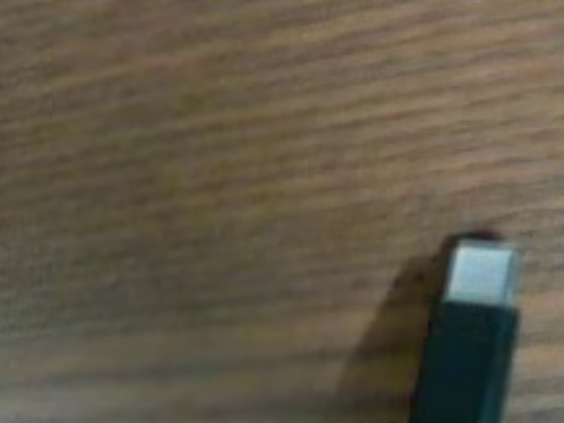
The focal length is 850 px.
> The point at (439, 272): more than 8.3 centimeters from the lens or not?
Yes.
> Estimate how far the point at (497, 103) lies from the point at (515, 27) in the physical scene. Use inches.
Roughly 0.4 inches.
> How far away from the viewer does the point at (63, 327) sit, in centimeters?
Roughly 11.6 centimeters.
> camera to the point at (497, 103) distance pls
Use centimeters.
Roughly 10.2 centimeters.
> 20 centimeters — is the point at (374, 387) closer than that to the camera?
Yes.
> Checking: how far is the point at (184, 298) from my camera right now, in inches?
Roughly 4.4 inches.
